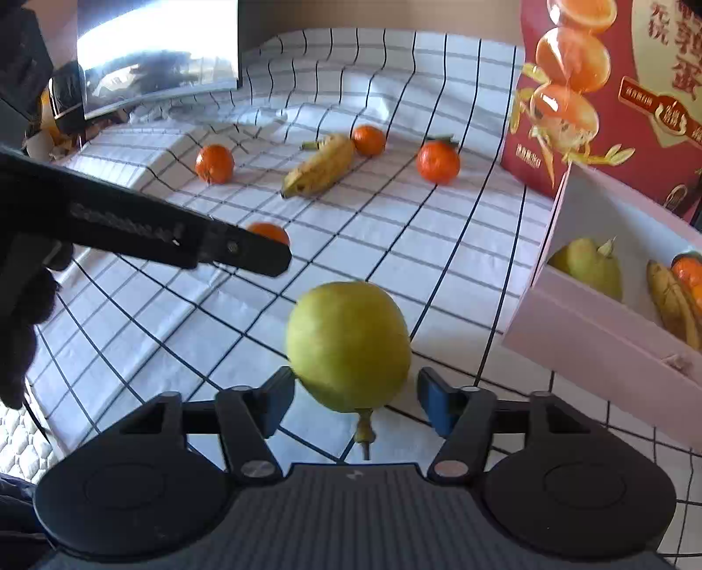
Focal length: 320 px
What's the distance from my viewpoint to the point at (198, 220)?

97 mm

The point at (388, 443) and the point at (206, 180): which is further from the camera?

the point at (206, 180)

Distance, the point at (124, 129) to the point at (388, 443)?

720 mm

